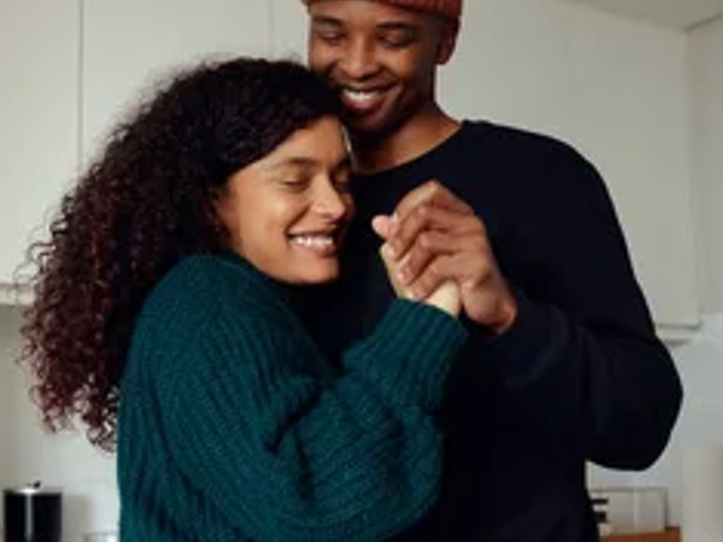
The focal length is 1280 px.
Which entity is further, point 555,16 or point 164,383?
point 555,16

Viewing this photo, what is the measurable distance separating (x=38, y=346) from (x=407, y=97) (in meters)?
0.44

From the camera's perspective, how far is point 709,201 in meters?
3.73

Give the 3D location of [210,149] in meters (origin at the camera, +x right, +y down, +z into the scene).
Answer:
(-0.13, -0.11, 1.13)

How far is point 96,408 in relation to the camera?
3.84ft

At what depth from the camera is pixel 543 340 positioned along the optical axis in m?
1.11

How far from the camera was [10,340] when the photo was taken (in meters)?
2.80

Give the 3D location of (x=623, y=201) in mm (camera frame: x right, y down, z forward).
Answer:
(724, -189, 3571)

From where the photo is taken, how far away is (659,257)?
364cm

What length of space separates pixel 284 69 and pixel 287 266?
19cm

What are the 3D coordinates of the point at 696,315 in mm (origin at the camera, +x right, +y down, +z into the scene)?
(966, 131, 3701)

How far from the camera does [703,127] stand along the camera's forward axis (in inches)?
148

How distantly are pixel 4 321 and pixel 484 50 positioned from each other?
4.51 feet

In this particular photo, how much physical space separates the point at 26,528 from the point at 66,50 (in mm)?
970

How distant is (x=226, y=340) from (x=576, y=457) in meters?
0.46

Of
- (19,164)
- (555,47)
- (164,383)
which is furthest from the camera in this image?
(555,47)

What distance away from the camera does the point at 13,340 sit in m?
2.81

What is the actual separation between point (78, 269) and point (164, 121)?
0.15 metres

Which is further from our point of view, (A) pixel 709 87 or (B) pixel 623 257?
(A) pixel 709 87

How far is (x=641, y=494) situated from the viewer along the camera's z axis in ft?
11.6

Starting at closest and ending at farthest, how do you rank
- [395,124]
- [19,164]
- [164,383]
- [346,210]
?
[164,383] → [346,210] → [395,124] → [19,164]

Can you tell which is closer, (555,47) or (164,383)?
(164,383)

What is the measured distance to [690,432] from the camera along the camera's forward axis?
12.3 feet
